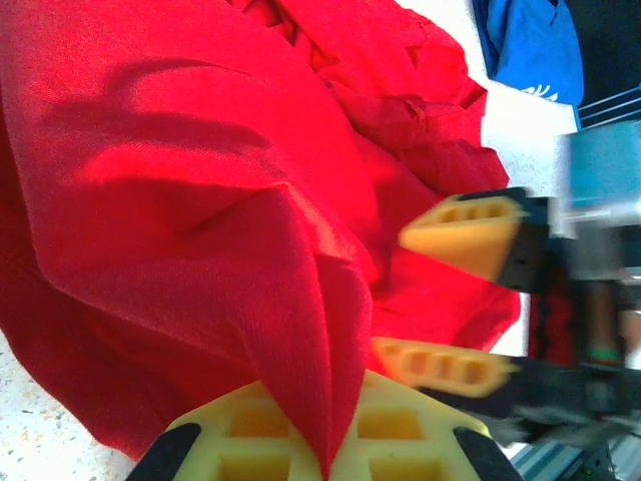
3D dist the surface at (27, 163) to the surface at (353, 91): 21 centimeters
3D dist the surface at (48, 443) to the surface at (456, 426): 18 centimeters
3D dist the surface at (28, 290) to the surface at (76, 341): 3 centimeters
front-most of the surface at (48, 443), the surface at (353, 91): the surface at (48, 443)
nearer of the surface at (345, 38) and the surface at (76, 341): the surface at (76, 341)
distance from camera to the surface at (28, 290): 15 centimeters
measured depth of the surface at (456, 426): 6 centimeters
